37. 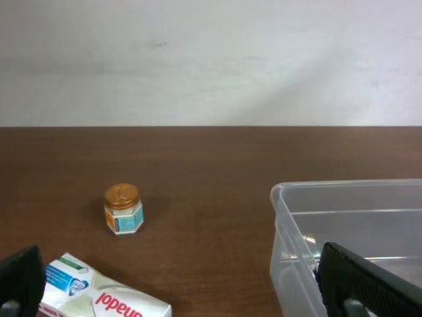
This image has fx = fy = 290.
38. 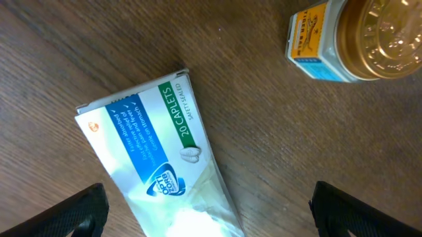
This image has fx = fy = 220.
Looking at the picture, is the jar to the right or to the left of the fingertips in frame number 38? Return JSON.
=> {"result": "right"}
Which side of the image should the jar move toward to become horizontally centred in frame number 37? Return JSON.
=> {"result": "right"}
